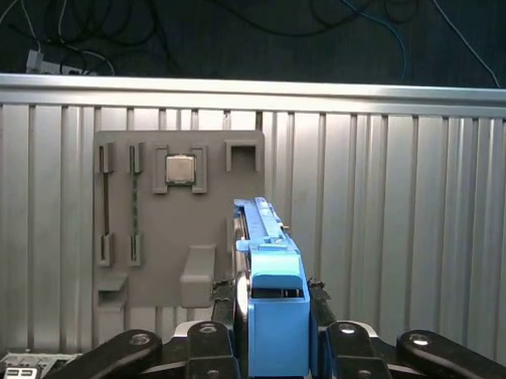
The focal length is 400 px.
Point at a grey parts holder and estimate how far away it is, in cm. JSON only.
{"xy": [166, 185], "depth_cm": 47.5}
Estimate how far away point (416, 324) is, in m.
0.509
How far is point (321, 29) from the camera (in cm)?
131.1
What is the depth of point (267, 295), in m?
0.137
